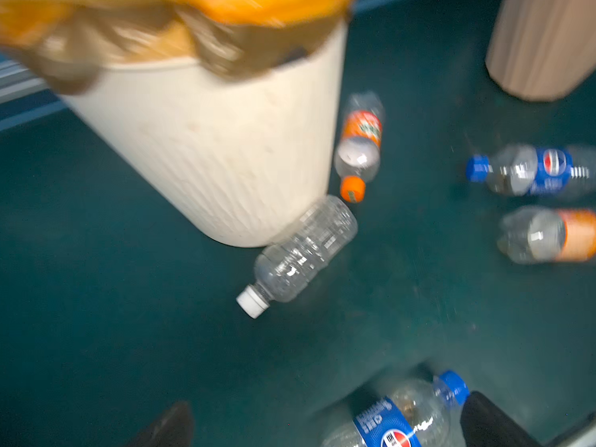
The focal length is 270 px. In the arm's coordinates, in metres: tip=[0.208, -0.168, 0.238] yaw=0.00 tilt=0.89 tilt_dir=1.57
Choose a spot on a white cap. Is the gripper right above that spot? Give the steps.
White cap: pixel (252, 303)
Spot straight below the gripper: (317, 393)
Gap right in the image ≈ -0.071 m
Gap up in the image ≈ 0.083 m
Image right, in the arm's axes = (cos(yaw), sin(yaw)) = (cos(0.00), sin(0.00)) = (1.000, 0.000)
Image up, in the arm's axes = (-sin(yaw), cos(yaw)) = (0.000, 1.000)
Move = gap right * image right + gap up * image up = -0.071 * (1.000, 0.000) + 0.083 * (0.000, 1.000) = (-0.071, 0.083) m
Goal = tip + move = (0.208, -0.168) + (-0.071, 0.083) = (0.137, -0.085) m
Length of the move = sqrt((-0.071)^2 + 0.083^2) = 0.109 m
Lined up (within 0.02 m)? 0.109 >= 0.02, so no
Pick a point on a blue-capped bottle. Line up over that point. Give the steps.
Blue-capped bottle: pixel (526, 170)
Spot straight below the gripper: (317, 393)
Gap right in the image ≈ 0.266 m
Gap up in the image ≈ 0.240 m
Image right, in the arm's axes = (cos(yaw), sin(yaw)) = (cos(0.00), sin(0.00)) = (1.000, 0.000)
Image up, in the arm's axes = (-sin(yaw), cos(yaw)) = (0.000, 1.000)
Move = gap right * image right + gap up * image up = 0.266 * (1.000, 0.000) + 0.240 * (0.000, 1.000) = (0.266, 0.240) m
Goal = tip + move = (0.208, -0.168) + (0.266, 0.240) = (0.474, 0.072) m
Length of the move = sqrt(0.266^2 + 0.240^2) = 0.358 m
Already lined up (within 0.02 m)? 0.358 >= 0.02, so no
